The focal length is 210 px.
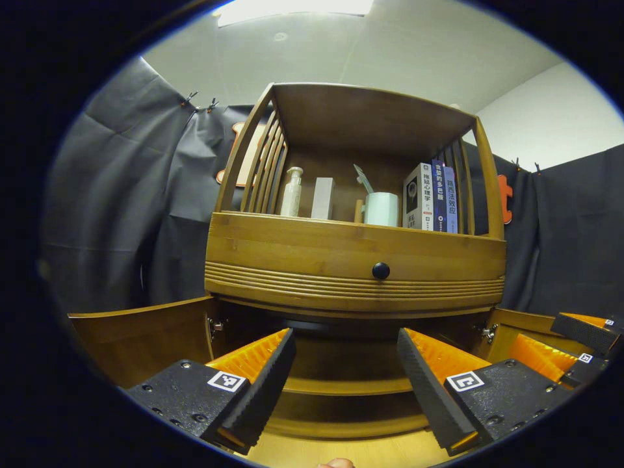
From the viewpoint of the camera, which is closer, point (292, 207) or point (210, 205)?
point (292, 207)

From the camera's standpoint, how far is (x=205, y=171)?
27.20 inches

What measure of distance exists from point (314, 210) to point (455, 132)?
50.7cm

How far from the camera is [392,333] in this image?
56.4cm

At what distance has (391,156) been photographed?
2.197 feet

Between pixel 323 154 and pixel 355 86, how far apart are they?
0.334 metres

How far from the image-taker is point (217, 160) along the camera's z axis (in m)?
0.718

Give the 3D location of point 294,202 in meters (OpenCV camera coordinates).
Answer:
(-0.048, -0.095, 0.551)

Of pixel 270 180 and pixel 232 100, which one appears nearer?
pixel 270 180

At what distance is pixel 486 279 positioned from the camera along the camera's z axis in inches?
9.98

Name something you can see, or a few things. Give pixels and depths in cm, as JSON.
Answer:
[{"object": "inner shelves", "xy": [348, 385], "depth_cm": 31.3}, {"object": "shoe cabinet", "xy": [355, 260], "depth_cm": 28.4}]

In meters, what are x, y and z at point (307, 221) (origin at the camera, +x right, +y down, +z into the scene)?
(-0.006, -0.019, 0.298)

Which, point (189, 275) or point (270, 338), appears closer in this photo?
point (270, 338)

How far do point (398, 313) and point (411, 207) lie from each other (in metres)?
0.385

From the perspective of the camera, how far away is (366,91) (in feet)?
1.282

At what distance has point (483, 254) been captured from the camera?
10.27 inches

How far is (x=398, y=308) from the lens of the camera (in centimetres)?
26.7

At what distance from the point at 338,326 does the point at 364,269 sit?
1.369 ft
